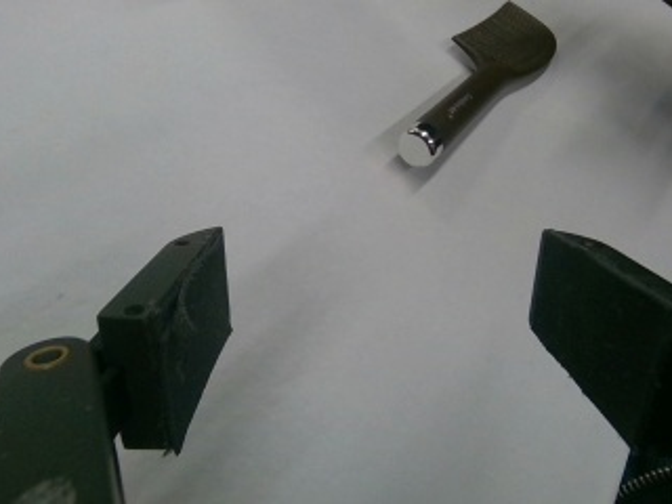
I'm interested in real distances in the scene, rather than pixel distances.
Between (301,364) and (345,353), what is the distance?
1.7 cm

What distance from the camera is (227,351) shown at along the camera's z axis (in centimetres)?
14.7

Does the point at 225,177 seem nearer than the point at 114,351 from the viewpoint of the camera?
No

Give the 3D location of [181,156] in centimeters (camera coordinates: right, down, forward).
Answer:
(-6.1, -3.7, 17.8)

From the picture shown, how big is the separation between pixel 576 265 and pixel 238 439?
10.5 centimetres

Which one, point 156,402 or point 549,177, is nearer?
point 156,402

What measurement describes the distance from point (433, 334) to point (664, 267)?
166 mm

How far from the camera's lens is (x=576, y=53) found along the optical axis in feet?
1.12

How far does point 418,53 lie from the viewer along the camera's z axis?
27.0 cm

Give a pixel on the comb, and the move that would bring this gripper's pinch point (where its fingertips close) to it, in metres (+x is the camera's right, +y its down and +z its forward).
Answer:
[475, 85], offset (0.067, -0.093, 0.137)

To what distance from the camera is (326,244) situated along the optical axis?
0.595ft

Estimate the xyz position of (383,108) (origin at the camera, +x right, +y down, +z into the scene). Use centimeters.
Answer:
(2.4, -7.4, 23.4)

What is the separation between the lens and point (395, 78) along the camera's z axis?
250mm

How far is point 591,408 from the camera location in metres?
0.19

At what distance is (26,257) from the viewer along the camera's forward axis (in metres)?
0.14

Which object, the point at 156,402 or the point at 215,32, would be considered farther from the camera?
the point at 215,32

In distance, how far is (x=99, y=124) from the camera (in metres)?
0.17

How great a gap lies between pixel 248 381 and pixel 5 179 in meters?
0.10
